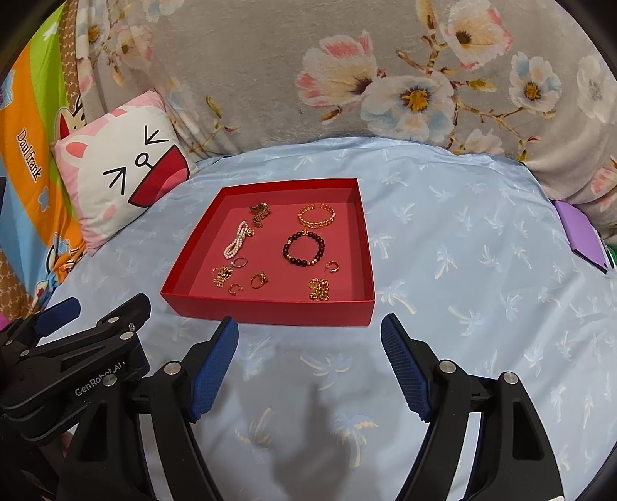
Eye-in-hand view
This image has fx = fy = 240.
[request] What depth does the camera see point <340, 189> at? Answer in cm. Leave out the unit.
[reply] 39.4
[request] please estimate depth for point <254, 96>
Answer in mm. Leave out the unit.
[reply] 455
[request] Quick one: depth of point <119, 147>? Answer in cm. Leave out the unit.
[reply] 38.5
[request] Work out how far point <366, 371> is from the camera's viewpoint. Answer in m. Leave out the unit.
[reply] 0.215
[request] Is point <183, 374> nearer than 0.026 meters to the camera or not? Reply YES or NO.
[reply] NO
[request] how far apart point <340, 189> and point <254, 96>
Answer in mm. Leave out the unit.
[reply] 324
